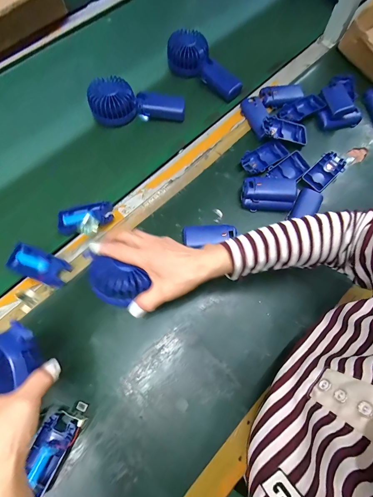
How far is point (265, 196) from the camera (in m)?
0.423
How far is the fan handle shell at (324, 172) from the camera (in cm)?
46.9
